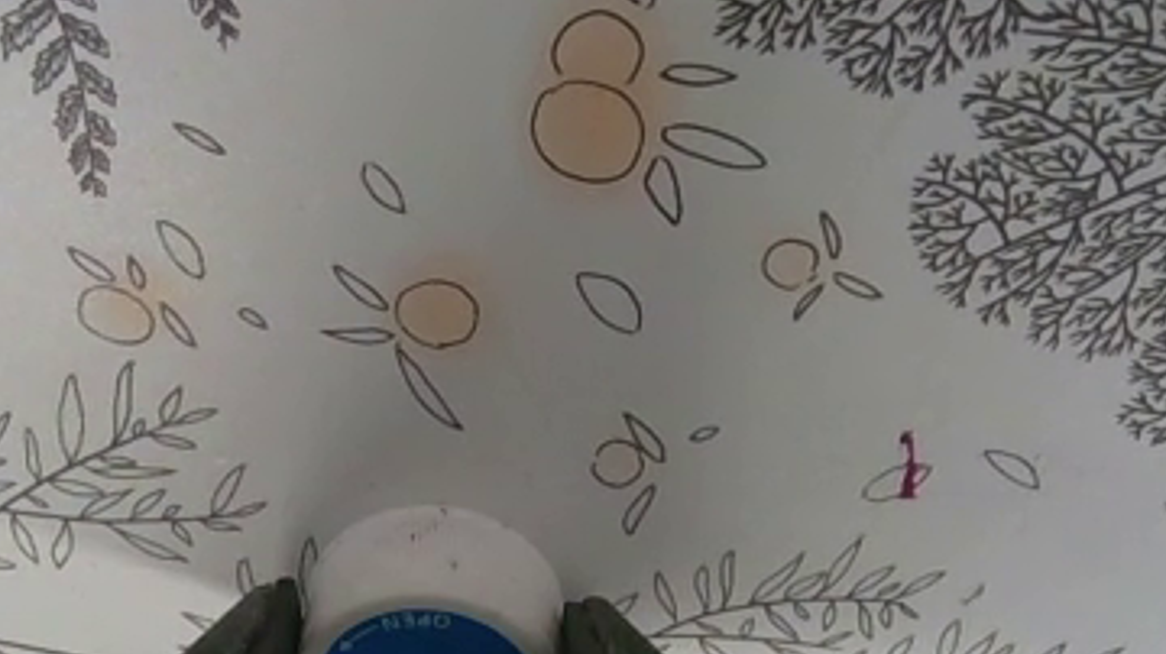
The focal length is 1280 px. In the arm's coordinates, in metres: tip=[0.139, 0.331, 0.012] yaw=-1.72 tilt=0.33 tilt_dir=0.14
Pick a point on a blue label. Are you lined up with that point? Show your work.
Blue label: at (425, 642)
Spot straight below the gripper: (425, 615)
Error right in the picture ≈ 0.001 m
Error up in the picture ≈ 0.006 m (measured parallel to the ground, though from here the point appears below the landing spot)
Picture right, in the arm's axes = (cos(yaw), sin(yaw)) = (cos(-1.72), sin(-1.72)) = (-0.149, -0.989)
Picture up, in the arm's axes = (-sin(yaw), cos(yaw)) = (0.989, -0.149)
Move = error right × picture right + error up × picture up = 0.001 × (-0.149, -0.989) + 0.006 × (0.989, -0.149) = (0.006, -0.002) m
Target = tip + move = (0.139, 0.331) + (0.006, -0.002) = (0.145, 0.329) m
Distance to move = √(0.006² + (-0.002)²) = 0.006 m
Lined up (within 0.02 m)? 0.006 < 0.02, so yes
